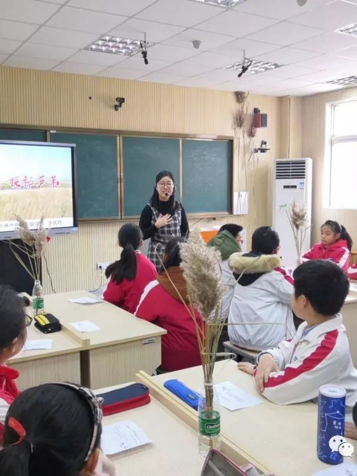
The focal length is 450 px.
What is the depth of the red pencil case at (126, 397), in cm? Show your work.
Edges: (101, 406), (149, 391)
True span ≈ 18.4 cm
Apparent span = √((149 − 101)² + (406 − 391)²) = 50 px
Distance = focal length × true span / apparent span = 450 × 18.4 / 50 = 165.6 cm
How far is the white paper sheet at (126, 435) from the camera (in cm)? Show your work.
Edges: (101, 447), (146, 433)
True span ≈ 14.8 cm
Apparent span = √((146 − 101)² + (447 − 433)²) = 47 px
Distance = focal length × true span / apparent span = 450 × 14.8 / 47 = 141.7 cm
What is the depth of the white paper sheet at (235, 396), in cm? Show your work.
Edges: (215, 384), (254, 406)
True span ≈ 16.6 cm
Apparent span = √((254 − 215)² + (406 − 384)²) = 45 px
Distance = focal length × true span / apparent span = 450 × 16.6 / 45 = 166.0 cm
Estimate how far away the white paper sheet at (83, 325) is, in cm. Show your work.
Edges: (70, 324), (100, 328)
True span ≈ 17.5 cm
Apparent span = √((100 − 70)² + (328 − 324)²) = 30 px
Distance = focal length × true span / apparent span = 450 × 17.5 / 30 = 262.5 cm
